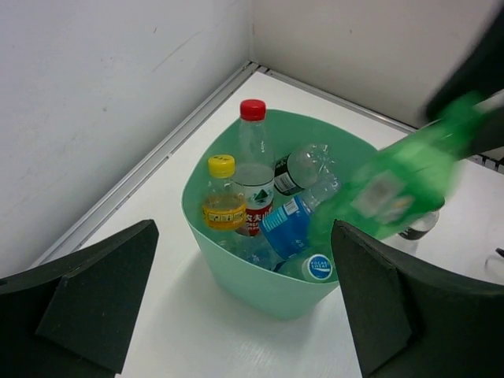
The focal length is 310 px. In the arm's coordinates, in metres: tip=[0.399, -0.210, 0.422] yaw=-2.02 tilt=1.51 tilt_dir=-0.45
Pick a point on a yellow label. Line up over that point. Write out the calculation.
Yellow label: pixel (217, 220)
Spot straight below the gripper: (254, 356)
Error right in the image ≈ -0.042 m
Error up in the image ≈ 0.126 m
Image right, in the arm's axes = (cos(yaw), sin(yaw)) = (cos(-2.02), sin(-2.02)) = (-0.434, -0.901)
Image up, in the arm's axes = (-sin(yaw), cos(yaw)) = (0.901, -0.434)
Move = error right · image right + error up · image up = -0.042 · (-0.434, -0.901) + 0.126 · (0.901, -0.434) = (0.132, -0.017) m
Target = tip + move = (0.399, -0.210) + (0.132, -0.017) = (0.531, -0.227) m
Distance to move = √(0.132² + (-0.017)²) = 0.133 m
Lined up before moving (within 0.02 m)? 0.133 ≥ 0.02, so no
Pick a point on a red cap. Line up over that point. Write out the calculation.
Red cap: pixel (253, 109)
Spot straight below the gripper: (254, 356)
Error right in the image ≈ 0.005 m
Error up in the image ≈ 0.222 m
Image right, in the arm's axes = (cos(yaw), sin(yaw)) = (cos(-2.02), sin(-2.02)) = (-0.434, -0.901)
Image up, in the arm's axes = (-sin(yaw), cos(yaw)) = (0.901, -0.434)
Move = error right · image right + error up · image up = 0.005 · (-0.434, -0.901) + 0.222 · (0.901, -0.434) = (0.198, -0.101) m
Target = tip + move = (0.399, -0.210) + (0.198, -0.101) = (0.597, -0.311) m
Distance to move = √(0.198² + (-0.101)²) = 0.222 m
Lined up before moving (within 0.02 m)? 0.222 ≥ 0.02, so no
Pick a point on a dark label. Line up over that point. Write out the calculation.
Dark label: pixel (286, 185)
Spot straight below the gripper: (254, 356)
Error right in the image ≈ 0.049 m
Error up in the image ≈ 0.184 m
Image right, in the arm's axes = (cos(yaw), sin(yaw)) = (cos(-2.02), sin(-2.02)) = (-0.434, -0.901)
Image up, in the arm's axes = (-sin(yaw), cos(yaw)) = (0.901, -0.434)
Move = error right · image right + error up · image up = 0.049 · (-0.434, -0.901) + 0.184 · (0.901, -0.434) = (0.145, -0.124) m
Target = tip + move = (0.399, -0.210) + (0.145, -0.124) = (0.544, -0.334) m
Distance to move = √(0.145² + (-0.124)²) = 0.191 m
Lined up before moving (within 0.02 m)? 0.191 ≥ 0.02, so no
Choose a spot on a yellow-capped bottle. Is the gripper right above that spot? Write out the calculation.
Yellow-capped bottle: pixel (224, 206)
Spot straight below the gripper: (254, 356)
Error right in the image ≈ -0.033 m
Error up in the image ≈ 0.140 m
Image right, in the arm's axes = (cos(yaw), sin(yaw)) = (cos(-2.02), sin(-2.02)) = (-0.434, -0.901)
Image up, in the arm's axes = (-sin(yaw), cos(yaw)) = (0.901, -0.434)
Move = error right · image right + error up · image up = -0.033 · (-0.434, -0.901) + 0.140 · (0.901, -0.434) = (0.140, -0.031) m
Target = tip + move = (0.399, -0.210) + (0.140, -0.031) = (0.539, -0.241) m
Distance to move = √(0.140² + (-0.031)²) = 0.143 m
Lined up (within 0.02 m)? 0.143 ≥ 0.02, so no
